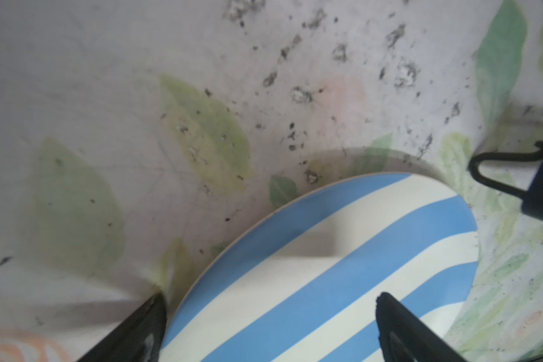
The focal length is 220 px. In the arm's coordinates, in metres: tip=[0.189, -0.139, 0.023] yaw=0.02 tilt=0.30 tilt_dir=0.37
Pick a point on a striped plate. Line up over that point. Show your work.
Striped plate: at (274, 318)
Where the gripper would land: (263, 286)
Error right in the image ≈ 0.006 m
Error up in the image ≈ -0.024 m
Image right, in the arm's axes = (cos(yaw), sin(yaw)) = (cos(0.02), sin(0.02)) = (1.000, 0.020)
Image up, in the arm's axes = (-sin(yaw), cos(yaw)) = (-0.020, 1.000)
Move = error right × image right + error up × image up = 0.006 × (1.000, 0.020) + (-0.024) × (-0.020, 1.000) = (0.006, -0.024) m
Target = tip + move = (0.189, -0.139) + (0.006, -0.024) = (0.195, -0.163) m
Distance to move = √(0.006² + (-0.024)²) = 0.025 m
Lined up already (within 0.02 m)? 0.025 ≥ 0.02, so no
